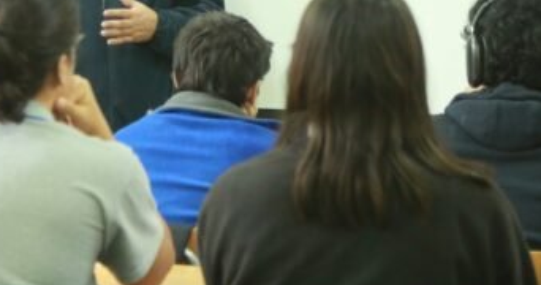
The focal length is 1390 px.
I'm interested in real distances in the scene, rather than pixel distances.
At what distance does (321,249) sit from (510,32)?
1.05 metres

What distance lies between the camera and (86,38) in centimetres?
474

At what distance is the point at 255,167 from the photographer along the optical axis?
2.35 m

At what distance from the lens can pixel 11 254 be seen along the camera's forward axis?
7.58 ft

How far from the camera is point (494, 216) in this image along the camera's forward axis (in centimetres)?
230

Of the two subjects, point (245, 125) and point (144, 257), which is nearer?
point (144, 257)

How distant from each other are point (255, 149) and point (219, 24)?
16.9 inches

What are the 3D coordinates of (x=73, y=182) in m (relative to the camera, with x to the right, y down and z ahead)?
(-0.33, 0.07, 2.34)

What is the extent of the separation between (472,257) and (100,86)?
264cm

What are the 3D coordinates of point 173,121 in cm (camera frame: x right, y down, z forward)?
(-24, -5, 335)

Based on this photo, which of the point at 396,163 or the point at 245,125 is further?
the point at 245,125

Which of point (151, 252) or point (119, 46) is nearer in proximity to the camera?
point (151, 252)

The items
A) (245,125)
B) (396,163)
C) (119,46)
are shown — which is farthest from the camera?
(119,46)

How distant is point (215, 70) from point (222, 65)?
0.8 inches

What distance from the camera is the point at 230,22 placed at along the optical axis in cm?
359

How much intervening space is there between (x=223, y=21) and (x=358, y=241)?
1460mm

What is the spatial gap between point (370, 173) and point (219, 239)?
309mm

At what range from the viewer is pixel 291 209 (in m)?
2.28

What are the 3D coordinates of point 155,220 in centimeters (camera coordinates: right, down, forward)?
(-21, 14, 250)

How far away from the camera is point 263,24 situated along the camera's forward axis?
4.88 meters

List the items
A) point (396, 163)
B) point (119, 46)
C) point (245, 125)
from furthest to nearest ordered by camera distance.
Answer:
point (119, 46) > point (245, 125) > point (396, 163)

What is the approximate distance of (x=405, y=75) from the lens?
2.29m

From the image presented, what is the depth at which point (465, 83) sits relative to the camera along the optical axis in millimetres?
4739
